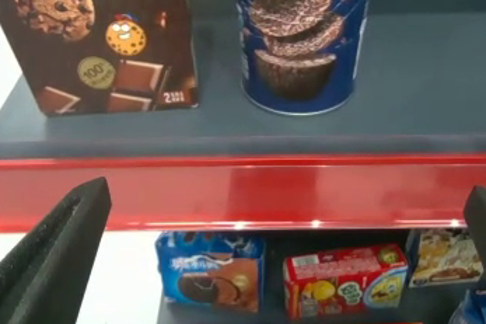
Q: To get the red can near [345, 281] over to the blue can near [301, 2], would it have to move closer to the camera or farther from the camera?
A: Closer
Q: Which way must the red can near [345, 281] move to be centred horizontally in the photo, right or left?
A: Left
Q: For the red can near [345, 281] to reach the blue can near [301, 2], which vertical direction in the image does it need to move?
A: Up
